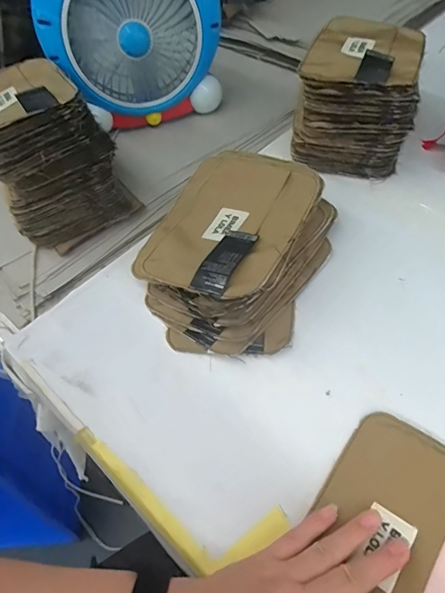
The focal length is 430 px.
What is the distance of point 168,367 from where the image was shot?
42.8 cm

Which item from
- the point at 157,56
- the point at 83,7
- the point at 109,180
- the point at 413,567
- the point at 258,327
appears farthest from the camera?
the point at 157,56

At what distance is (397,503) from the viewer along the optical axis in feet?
1.084

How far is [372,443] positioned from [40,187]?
43.9cm

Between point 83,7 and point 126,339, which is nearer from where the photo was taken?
point 126,339

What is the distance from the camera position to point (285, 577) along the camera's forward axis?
28.7 cm

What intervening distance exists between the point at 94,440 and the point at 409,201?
0.460 m

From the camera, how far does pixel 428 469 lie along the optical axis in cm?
34.1

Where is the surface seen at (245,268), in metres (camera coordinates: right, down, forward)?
(0.022, -0.027, 0.410)

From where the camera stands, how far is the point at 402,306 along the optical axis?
1.460 ft

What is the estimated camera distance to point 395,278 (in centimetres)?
46.5

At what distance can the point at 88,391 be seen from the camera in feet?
1.379

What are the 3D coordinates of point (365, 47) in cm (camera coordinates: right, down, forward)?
(17.5, -30.7, 52.8)

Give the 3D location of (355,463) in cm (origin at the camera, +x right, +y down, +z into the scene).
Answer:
(10.9, 13.7, 35.2)

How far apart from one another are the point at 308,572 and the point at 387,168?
0.470 meters

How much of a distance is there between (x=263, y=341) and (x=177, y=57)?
0.486m

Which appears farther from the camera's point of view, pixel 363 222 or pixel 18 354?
pixel 363 222

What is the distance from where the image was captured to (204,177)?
0.508 meters

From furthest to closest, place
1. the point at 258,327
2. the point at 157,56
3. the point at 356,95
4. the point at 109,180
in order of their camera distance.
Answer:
the point at 157,56 → the point at 109,180 → the point at 356,95 → the point at 258,327

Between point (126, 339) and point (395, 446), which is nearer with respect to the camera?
point (395, 446)

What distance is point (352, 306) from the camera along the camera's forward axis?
0.446 metres

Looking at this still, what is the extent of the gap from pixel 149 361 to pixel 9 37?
653mm

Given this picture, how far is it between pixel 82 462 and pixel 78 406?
15.6 centimetres
